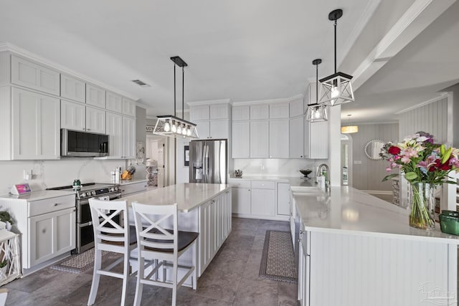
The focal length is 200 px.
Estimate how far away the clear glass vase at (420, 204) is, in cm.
126.5
